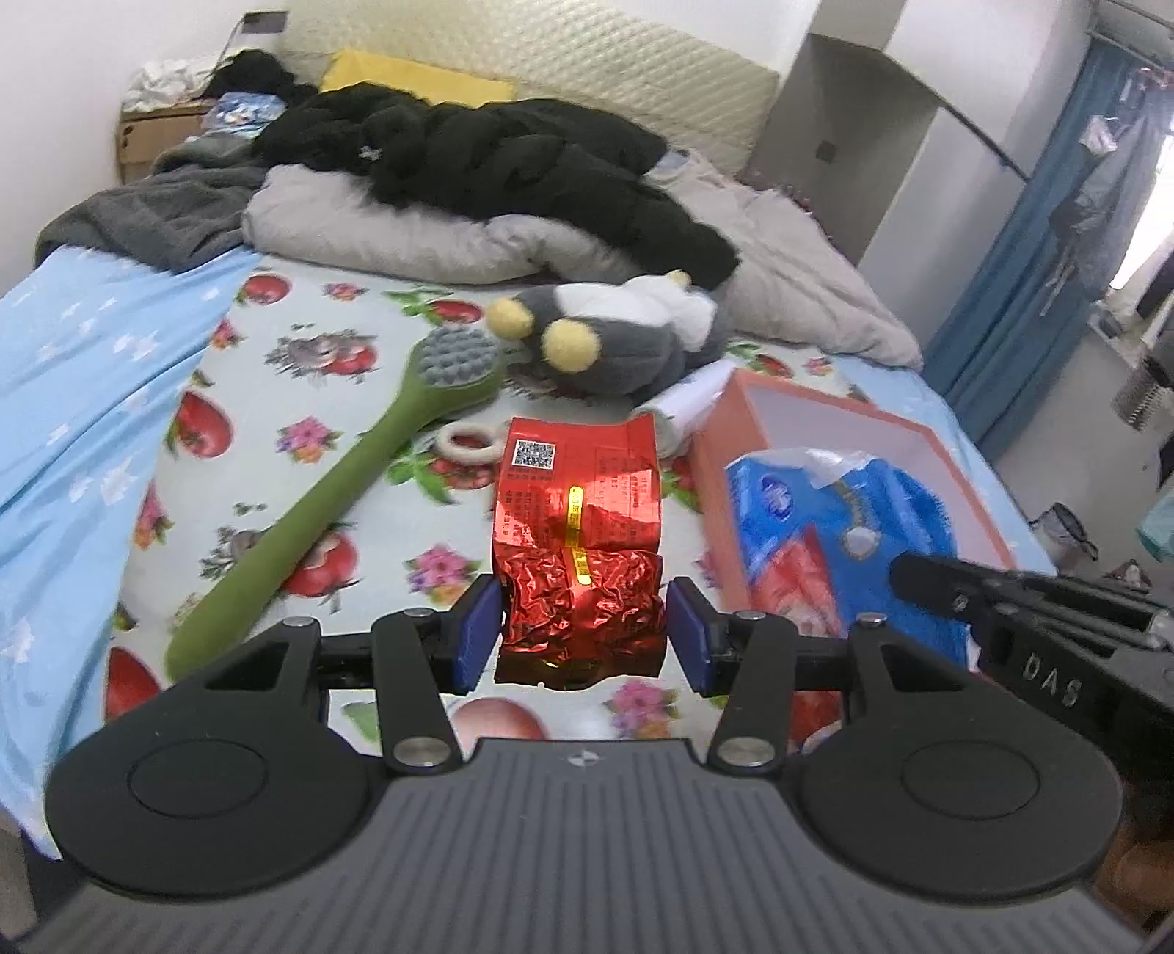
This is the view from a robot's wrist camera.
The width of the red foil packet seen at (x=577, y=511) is 5 cm.
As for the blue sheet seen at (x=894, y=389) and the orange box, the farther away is the blue sheet.
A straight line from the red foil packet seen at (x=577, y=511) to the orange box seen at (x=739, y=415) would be 37 cm long.
